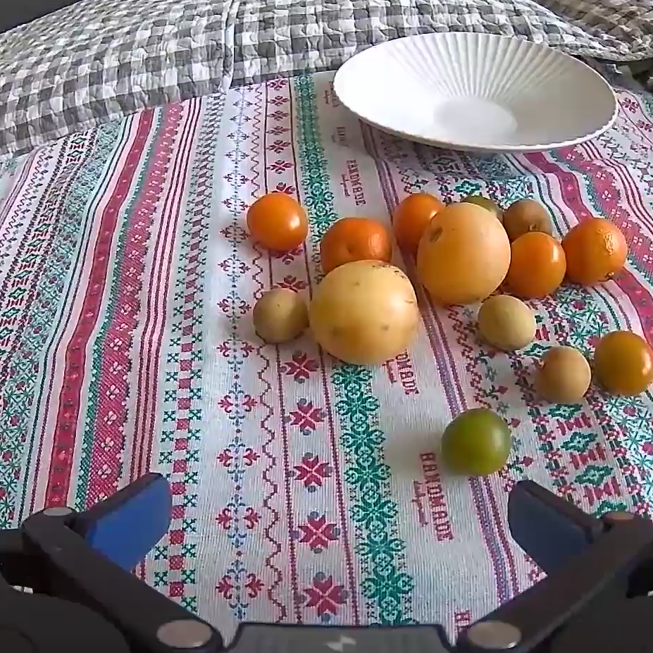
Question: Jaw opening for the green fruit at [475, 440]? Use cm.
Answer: 2.8

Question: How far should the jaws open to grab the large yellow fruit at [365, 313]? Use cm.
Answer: 5.1

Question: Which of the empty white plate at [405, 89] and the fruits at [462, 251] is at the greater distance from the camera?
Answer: empty white plate

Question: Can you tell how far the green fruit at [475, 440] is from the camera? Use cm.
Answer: 20.0

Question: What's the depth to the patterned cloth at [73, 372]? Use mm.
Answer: 264

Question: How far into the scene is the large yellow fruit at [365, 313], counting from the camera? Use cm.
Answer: 23.0

